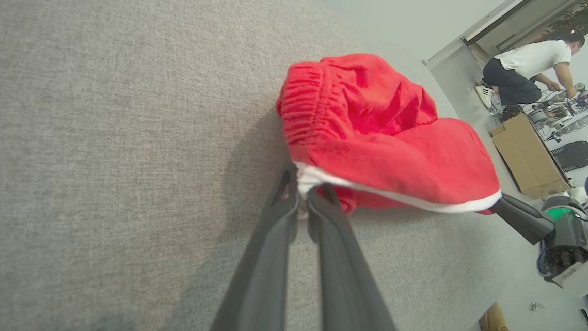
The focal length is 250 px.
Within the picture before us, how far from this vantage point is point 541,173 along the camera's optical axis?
1828mm

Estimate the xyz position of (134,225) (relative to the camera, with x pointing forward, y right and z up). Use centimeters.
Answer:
(11.7, -7.4, -2.8)

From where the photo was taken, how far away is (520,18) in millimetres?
3450

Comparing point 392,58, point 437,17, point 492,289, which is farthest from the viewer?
point 437,17

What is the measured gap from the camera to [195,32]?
0.18 m

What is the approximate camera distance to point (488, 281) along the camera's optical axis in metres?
0.33

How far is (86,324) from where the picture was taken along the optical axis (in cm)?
9.7

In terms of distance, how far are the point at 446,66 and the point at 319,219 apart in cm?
300.9

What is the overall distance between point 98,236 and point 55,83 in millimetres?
79

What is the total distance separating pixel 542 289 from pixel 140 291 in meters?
2.04

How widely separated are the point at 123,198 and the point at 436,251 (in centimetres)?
27.9

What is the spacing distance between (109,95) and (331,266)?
0.459 feet

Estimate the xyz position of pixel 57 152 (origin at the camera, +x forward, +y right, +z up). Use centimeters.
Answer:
(10.9, -10.6, 0.6)

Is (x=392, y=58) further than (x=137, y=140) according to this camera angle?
Yes

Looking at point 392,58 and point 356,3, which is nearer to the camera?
point 392,58

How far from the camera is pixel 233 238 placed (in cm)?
14.1

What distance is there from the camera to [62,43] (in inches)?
4.95

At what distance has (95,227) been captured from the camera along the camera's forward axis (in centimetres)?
10.8

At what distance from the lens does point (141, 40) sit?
0.501 feet

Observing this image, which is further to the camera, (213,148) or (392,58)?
(392,58)

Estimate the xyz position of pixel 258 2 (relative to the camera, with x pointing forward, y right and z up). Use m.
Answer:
(0.250, -0.036, 0.167)

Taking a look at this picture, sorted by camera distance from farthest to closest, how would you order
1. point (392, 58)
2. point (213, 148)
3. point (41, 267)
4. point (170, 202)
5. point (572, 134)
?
point (572, 134)
point (392, 58)
point (213, 148)
point (170, 202)
point (41, 267)

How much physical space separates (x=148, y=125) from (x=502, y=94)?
3.59m
